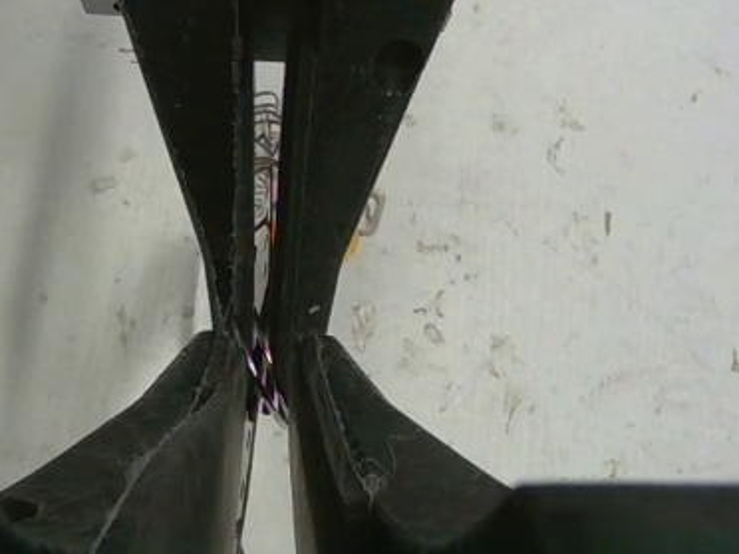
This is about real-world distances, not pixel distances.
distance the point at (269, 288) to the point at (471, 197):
0.26 m.
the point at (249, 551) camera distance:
0.33 m.
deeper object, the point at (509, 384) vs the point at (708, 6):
The point at (708, 6).
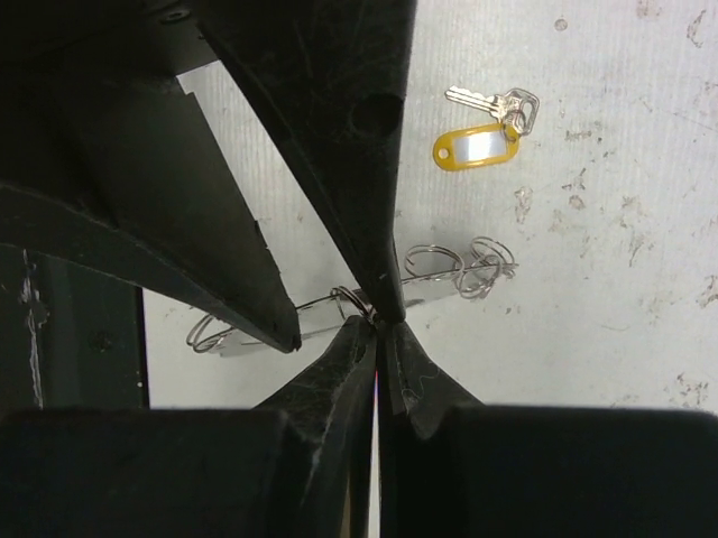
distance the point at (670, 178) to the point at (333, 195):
0.27 m.
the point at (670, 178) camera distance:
0.28 m.
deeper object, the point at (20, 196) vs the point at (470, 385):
The point at (470, 385).
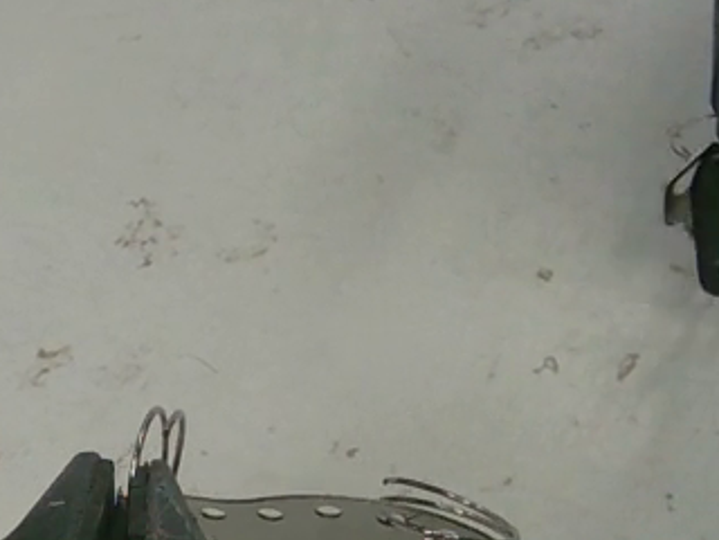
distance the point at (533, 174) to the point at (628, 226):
0.04 m.
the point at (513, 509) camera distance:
0.31 m.
